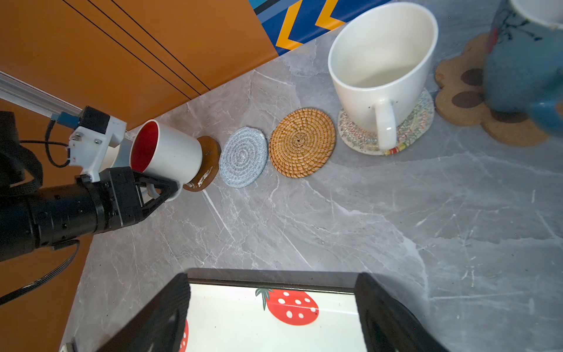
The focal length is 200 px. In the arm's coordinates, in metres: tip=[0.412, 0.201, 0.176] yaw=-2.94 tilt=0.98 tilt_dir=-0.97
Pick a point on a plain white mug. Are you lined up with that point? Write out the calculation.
Plain white mug: pixel (380, 69)
Going straight down, the gripper lands at: (344, 269)
Gap right in the image ≈ 0.076 m
Gap up in the image ≈ 0.190 m
Image right, in the arm's axes = (cos(yaw), sin(yaw)) = (cos(-2.94), sin(-2.94)) = (-0.980, -0.200)
Image up, in the arm's axes = (-sin(yaw), cos(yaw)) = (0.200, -0.980)
Move = gap right × image right + gap up × image up = 0.076 × (-0.980, -0.200) + 0.190 × (0.200, -0.980) = (-0.036, -0.201) m
Target = tip + move = (0.412, 0.201) + (-0.036, -0.201) = (0.376, 0.000) m
Distance to move = √((-0.036)² + (-0.201)²) = 0.204 m
Lined up (within 0.02 m)? 0.204 ≥ 0.02, so no
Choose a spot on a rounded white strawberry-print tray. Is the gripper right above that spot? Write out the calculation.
Rounded white strawberry-print tray: pixel (274, 320)
Going straight down, the gripper lands at: (344, 269)
Gap right in the image ≈ -0.088 m
Gap up in the image ≈ -0.053 m
Image right, in the arm's axes = (cos(yaw), sin(yaw)) = (cos(-2.94), sin(-2.94)) = (-0.980, -0.200)
Image up, in the arm's axes = (-sin(yaw), cos(yaw)) = (0.200, -0.980)
Move = gap right × image right + gap up × image up = -0.088 × (-0.980, -0.200) + (-0.053) × (0.200, -0.980) = (0.076, 0.070) m
Target = tip + move = (0.412, 0.201) + (0.076, 0.070) = (0.488, 0.271) m
Distance to move = √(0.076² + 0.070²) = 0.103 m
Lined up (within 0.02 m)? 0.103 ≥ 0.02, so no
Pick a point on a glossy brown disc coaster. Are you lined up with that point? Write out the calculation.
Glossy brown disc coaster: pixel (210, 158)
Going straight down, the gripper lands at: (344, 269)
Gap right in the image ≈ -0.222 m
Gap up in the image ≈ 0.177 m
Image right, in the arm's axes = (cos(yaw), sin(yaw)) = (cos(-2.94), sin(-2.94)) = (-0.980, -0.200)
Image up, in the arm's axes = (-sin(yaw), cos(yaw)) = (0.200, -0.980)
Move = gap right × image right + gap up × image up = -0.222 × (-0.980, -0.200) + 0.177 × (0.200, -0.980) = (0.253, -0.129) m
Target = tip + move = (0.412, 0.201) + (0.253, -0.129) = (0.665, 0.072) m
Distance to move = √(0.253² + (-0.129)²) = 0.284 m
Lined up (within 0.02 m)? 0.284 ≥ 0.02, so no
